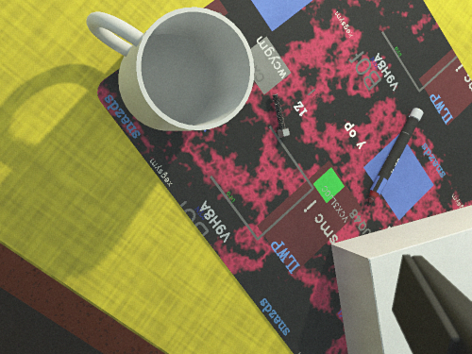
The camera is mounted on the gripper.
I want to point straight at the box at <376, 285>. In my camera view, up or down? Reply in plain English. The gripper, to aim squarely at the box, must move in the image down.
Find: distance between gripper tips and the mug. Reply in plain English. The gap between the jaw tips and the mug is about 314 millimeters.
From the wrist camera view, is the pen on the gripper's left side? nope
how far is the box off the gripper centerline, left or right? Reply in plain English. The left/right gap between the gripper fingers and the box measures 147 millimeters right.
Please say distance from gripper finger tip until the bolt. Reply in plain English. The gap between the jaw tips and the bolt is about 339 millimeters.
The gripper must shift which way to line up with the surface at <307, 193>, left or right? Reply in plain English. Aligning the TCP with the surface at <307, 193> requires a shift to the right.
